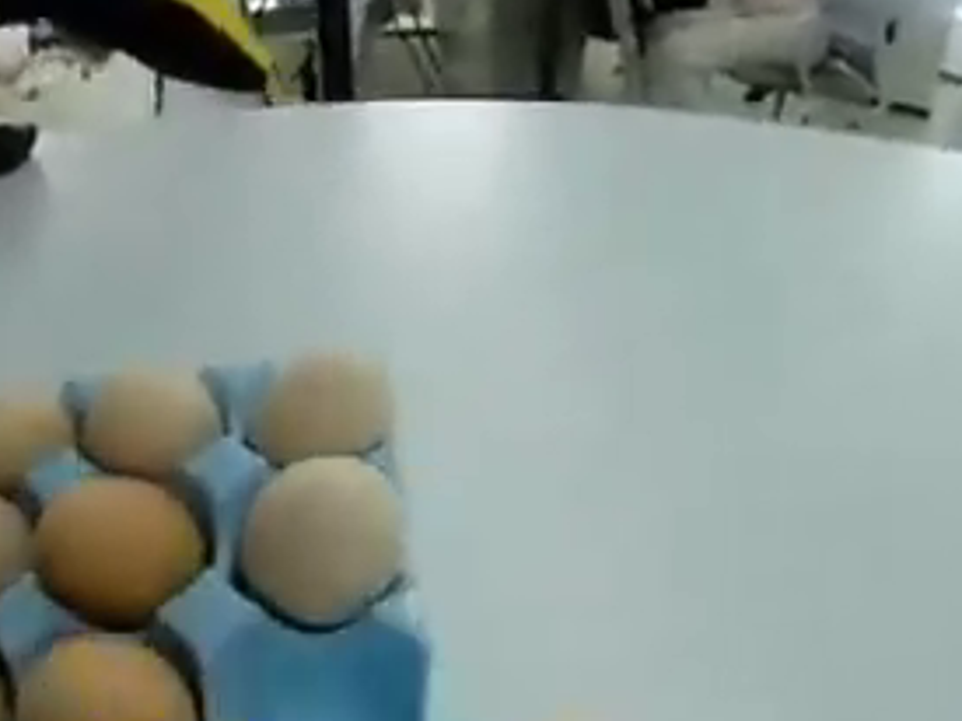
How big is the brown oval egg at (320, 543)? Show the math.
True size ≈ 3.8 cm
Opposite edges: (320, 460), (320, 624)
Size in the image = 624 - 460 = 164 px
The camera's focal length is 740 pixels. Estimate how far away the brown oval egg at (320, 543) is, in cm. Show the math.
Distance from the camera = focal length * true size / size in the image = 740 * 3.8 / 164 = 17.1 cm
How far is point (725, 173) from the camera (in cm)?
44.2
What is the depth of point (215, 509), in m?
0.185
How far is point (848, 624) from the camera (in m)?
0.192
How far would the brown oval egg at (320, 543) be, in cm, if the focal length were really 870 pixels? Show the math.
Distance from the camera = focal length * true size / size in the image = 870 * 3.8 / 164 = 20.2 cm
